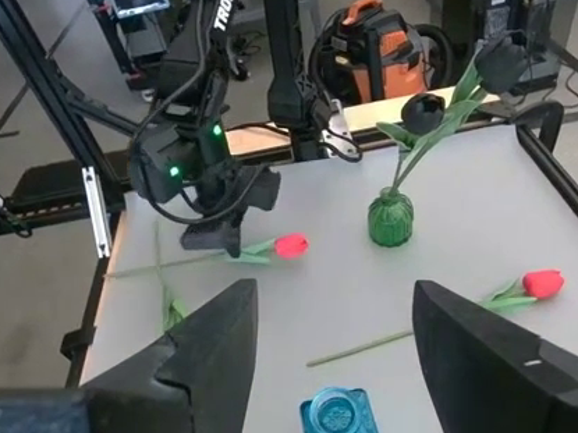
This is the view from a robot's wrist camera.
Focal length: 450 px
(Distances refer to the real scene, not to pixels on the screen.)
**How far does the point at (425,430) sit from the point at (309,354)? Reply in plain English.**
15.8 centimeters

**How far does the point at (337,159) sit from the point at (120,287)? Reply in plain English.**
42.5 centimeters

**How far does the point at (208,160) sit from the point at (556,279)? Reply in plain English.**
44.7 centimeters

